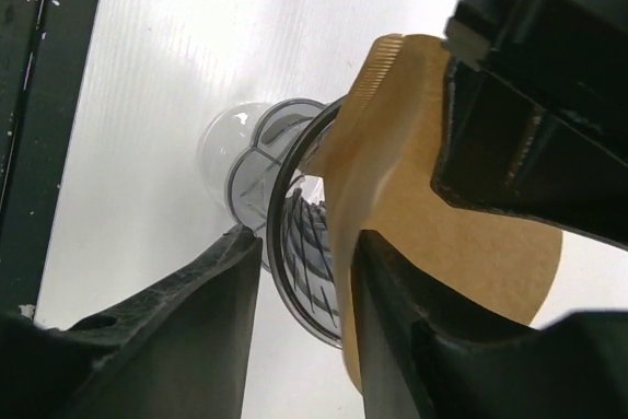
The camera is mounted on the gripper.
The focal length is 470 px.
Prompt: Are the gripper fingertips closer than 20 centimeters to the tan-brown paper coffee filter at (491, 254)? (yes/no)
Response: yes

